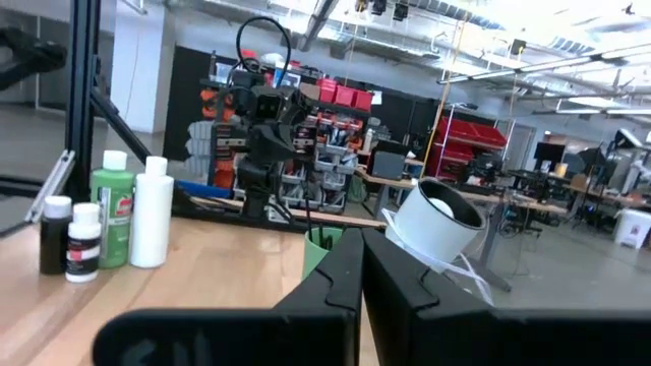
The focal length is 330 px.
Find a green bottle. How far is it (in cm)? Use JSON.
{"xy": [112, 179], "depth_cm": 44.0}
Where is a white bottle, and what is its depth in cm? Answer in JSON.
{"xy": [155, 184], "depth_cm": 46.2}
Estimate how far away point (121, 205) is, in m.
0.46
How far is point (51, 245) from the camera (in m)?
0.42
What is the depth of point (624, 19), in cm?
343.2
